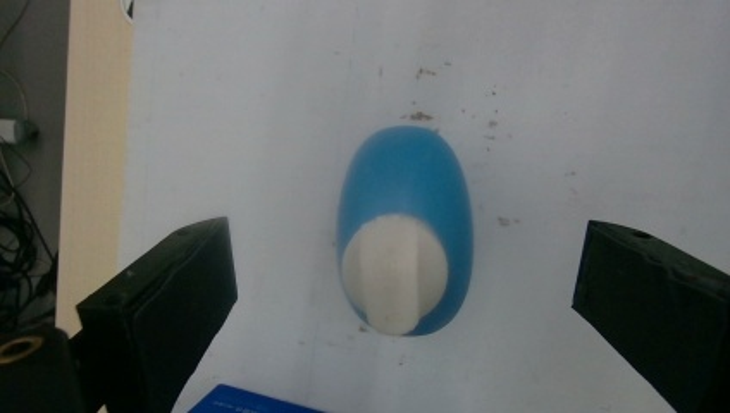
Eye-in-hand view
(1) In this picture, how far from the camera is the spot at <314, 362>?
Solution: Around 327 mm.
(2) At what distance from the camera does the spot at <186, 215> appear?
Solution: Around 336 mm.
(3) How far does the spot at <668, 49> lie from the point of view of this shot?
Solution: Around 255 mm.
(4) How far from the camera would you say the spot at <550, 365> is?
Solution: Around 290 mm.
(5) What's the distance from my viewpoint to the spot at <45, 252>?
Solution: Around 1197 mm.
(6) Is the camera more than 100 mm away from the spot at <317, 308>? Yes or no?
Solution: Yes.
